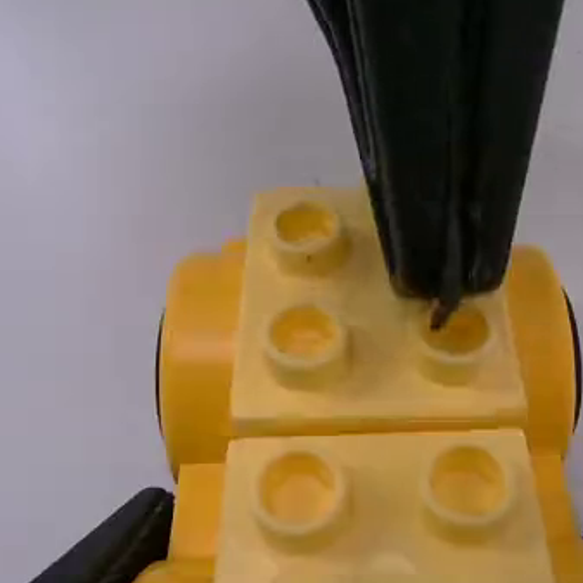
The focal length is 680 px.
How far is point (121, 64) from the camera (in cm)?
18.5
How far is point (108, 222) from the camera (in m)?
0.15
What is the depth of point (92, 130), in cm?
16.7
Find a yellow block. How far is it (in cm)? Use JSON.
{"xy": [384, 556], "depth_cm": 6.4}
